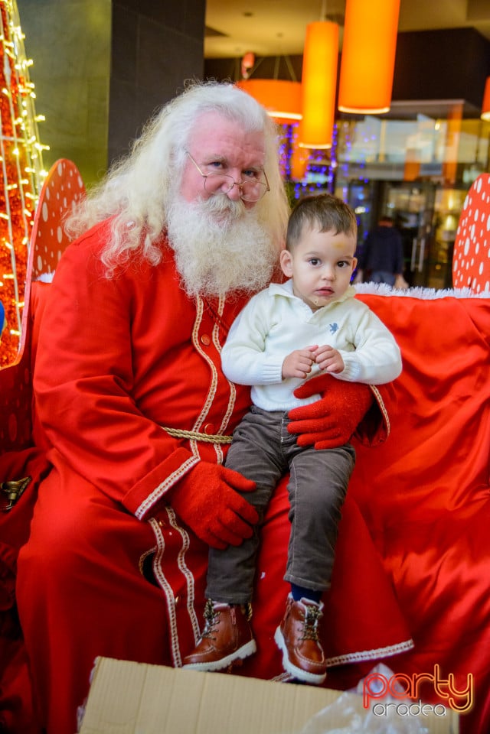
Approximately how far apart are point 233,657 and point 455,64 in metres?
9.01

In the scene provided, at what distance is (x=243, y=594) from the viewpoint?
5.36 ft

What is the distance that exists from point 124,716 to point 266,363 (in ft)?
3.02

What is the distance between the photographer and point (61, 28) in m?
5.14

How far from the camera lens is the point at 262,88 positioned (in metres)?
6.52

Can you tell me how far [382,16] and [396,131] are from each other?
6031 millimetres

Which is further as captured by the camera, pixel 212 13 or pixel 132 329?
pixel 212 13

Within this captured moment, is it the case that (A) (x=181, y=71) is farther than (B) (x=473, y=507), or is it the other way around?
(A) (x=181, y=71)

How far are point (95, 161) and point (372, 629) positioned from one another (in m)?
4.38

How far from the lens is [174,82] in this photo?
5.67m

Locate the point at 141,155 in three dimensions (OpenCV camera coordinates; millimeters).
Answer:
(-325, -663, 2182)

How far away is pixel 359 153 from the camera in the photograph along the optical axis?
416 inches

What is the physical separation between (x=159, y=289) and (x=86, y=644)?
928 millimetres

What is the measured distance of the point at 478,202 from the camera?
269 centimetres

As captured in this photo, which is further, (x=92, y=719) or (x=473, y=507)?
(x=473, y=507)

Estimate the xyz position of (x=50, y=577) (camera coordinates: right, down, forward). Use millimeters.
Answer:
(-437, 475, 1568)

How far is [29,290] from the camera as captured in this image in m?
2.22

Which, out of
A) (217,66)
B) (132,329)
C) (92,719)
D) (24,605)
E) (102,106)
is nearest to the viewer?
(92,719)

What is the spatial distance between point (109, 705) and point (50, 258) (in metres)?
1.68

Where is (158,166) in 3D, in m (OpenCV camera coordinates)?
(-0.26, -0.60, 2.09)

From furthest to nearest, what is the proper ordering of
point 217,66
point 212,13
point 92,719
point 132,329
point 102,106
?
point 217,66 > point 212,13 > point 102,106 > point 132,329 > point 92,719

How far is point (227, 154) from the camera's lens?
6.54 ft

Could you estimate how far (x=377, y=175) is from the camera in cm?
1041
